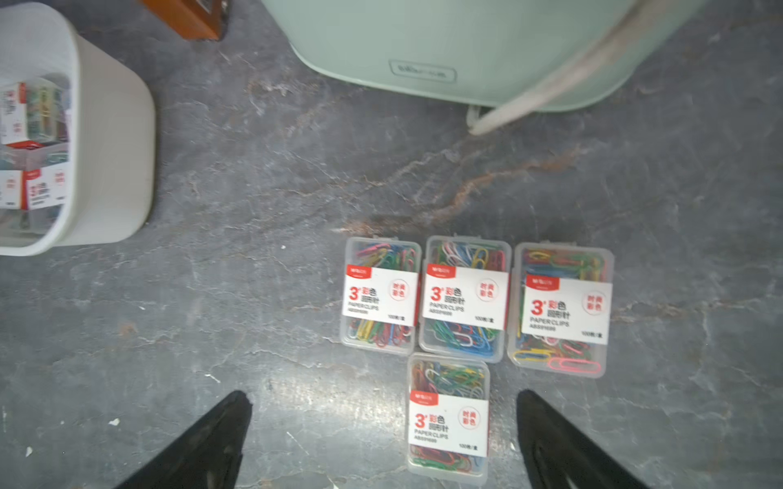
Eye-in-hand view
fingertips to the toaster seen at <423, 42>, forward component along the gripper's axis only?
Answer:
10.0 centimetres
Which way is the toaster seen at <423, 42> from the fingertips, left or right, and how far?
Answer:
right: 1.8 centimetres
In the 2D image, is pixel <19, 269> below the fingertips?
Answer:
no
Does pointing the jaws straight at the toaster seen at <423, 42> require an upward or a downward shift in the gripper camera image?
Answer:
up
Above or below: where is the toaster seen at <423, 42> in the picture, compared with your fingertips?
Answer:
above
